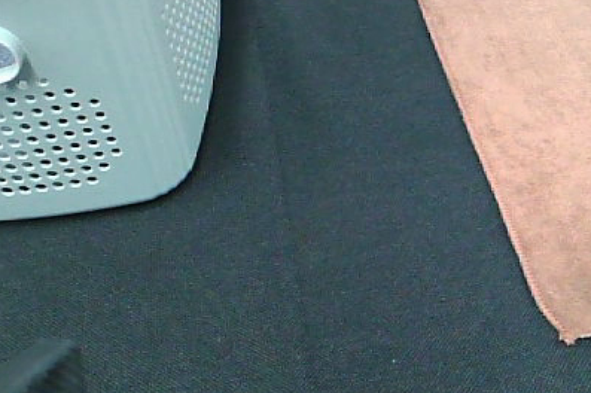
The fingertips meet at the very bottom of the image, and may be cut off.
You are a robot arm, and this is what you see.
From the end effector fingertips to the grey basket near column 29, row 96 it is 13.0 inches.
